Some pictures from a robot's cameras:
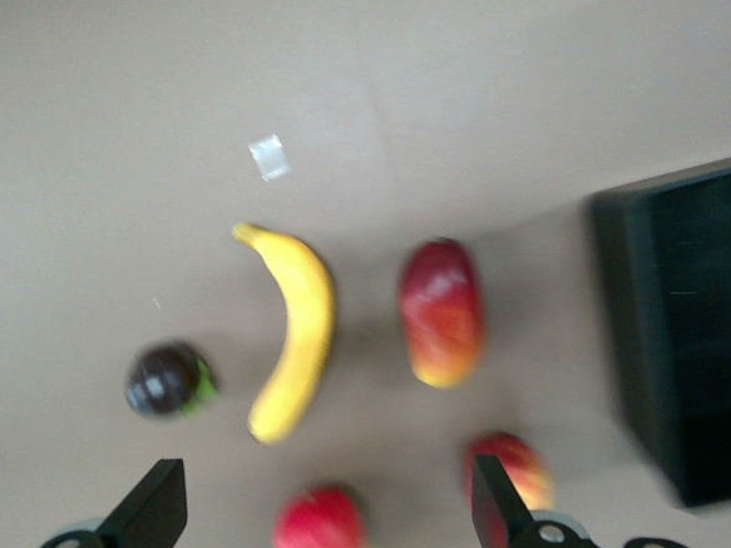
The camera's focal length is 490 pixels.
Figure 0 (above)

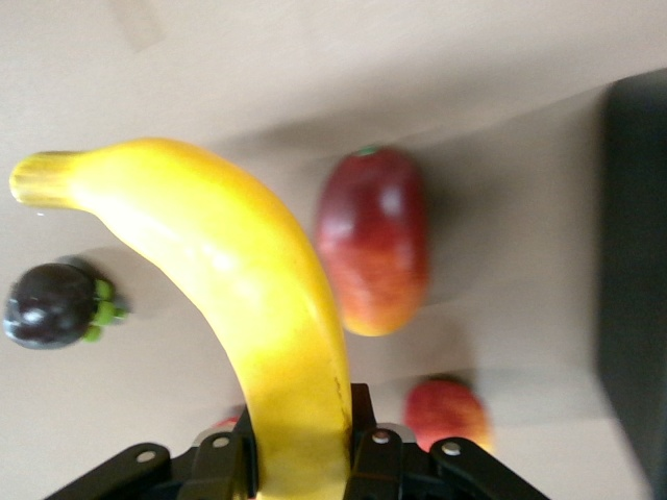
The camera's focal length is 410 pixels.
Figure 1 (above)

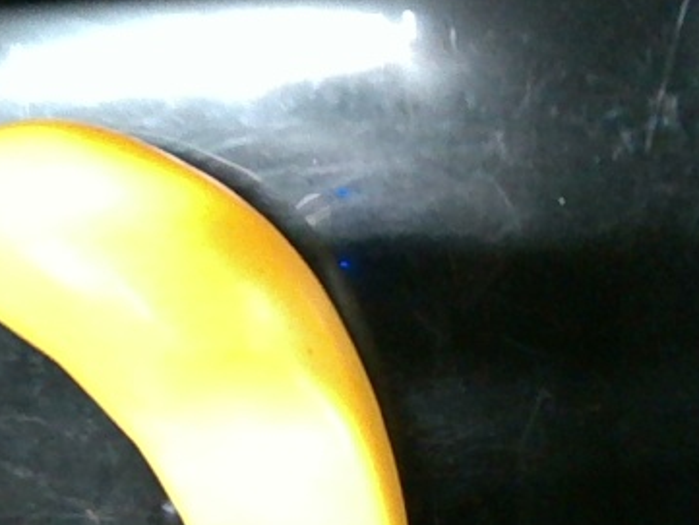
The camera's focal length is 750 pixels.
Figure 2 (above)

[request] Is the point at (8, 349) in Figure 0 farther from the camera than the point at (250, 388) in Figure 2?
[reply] Yes.
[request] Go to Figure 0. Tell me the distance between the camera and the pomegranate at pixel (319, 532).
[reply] 40.6 centimetres.
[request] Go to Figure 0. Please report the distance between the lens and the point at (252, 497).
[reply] 46.5 centimetres.
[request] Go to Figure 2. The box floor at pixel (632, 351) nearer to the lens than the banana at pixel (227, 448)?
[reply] No.
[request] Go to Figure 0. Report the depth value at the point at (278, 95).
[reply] 38.6 centimetres.
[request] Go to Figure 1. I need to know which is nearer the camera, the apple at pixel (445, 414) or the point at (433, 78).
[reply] The point at (433, 78).
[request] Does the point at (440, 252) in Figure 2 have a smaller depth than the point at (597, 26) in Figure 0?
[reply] Yes.
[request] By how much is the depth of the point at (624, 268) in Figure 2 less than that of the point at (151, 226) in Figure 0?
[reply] 26.8 centimetres.
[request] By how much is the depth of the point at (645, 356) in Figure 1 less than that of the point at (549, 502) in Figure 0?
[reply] 26.4 centimetres.
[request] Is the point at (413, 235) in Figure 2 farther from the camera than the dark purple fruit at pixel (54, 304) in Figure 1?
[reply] No.
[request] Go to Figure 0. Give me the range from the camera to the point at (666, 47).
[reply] 37.4 centimetres.
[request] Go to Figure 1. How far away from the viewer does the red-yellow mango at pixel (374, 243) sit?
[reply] 21.8 centimetres.
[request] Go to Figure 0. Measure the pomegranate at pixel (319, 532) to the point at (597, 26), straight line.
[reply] 46.2 centimetres.
